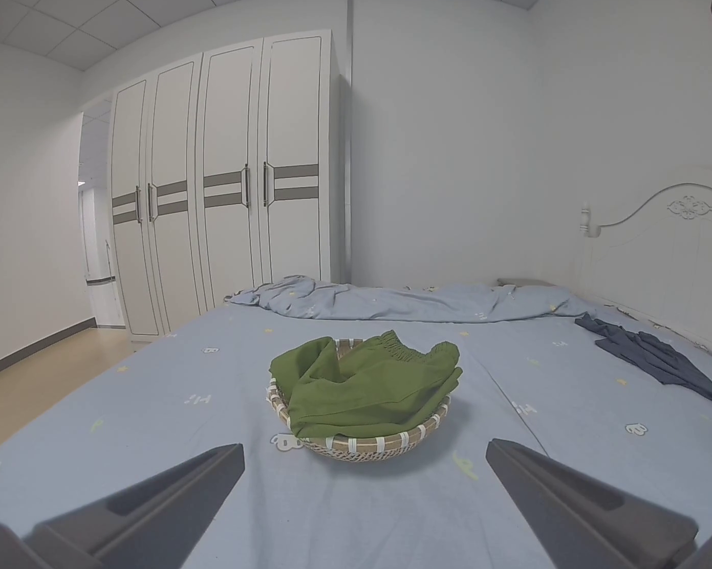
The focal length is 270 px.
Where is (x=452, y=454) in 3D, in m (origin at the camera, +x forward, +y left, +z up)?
(0.304, -0.134, -0.232)

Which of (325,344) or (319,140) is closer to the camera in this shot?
(325,344)

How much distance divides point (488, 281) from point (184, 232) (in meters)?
2.140

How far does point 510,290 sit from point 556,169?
1.498 metres

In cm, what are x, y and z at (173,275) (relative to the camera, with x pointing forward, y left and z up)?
(152.0, 117.3, 8.4)

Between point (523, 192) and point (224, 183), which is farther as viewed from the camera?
point (523, 192)

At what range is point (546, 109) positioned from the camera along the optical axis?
1.648m

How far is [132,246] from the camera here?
1496mm

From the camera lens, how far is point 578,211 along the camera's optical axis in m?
1.414

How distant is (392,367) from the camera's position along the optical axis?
1.123 ft

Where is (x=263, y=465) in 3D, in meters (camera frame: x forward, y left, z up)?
(0.288, 0.125, -0.235)

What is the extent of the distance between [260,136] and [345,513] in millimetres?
1642

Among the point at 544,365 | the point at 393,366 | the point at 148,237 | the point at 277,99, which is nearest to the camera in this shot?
the point at 393,366

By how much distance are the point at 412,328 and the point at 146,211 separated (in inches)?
70.25

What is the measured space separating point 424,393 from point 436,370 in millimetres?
36

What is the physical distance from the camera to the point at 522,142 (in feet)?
5.665

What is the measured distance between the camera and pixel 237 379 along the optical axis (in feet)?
1.675

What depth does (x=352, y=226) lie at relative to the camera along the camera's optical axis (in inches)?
75.62

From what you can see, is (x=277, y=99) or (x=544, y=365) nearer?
(x=544, y=365)

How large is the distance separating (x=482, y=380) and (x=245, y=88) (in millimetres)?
1803

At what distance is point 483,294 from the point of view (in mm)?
1060

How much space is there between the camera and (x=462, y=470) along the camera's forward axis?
0.902 feet

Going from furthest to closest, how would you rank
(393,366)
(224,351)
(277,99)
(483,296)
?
1. (277,99)
2. (483,296)
3. (224,351)
4. (393,366)
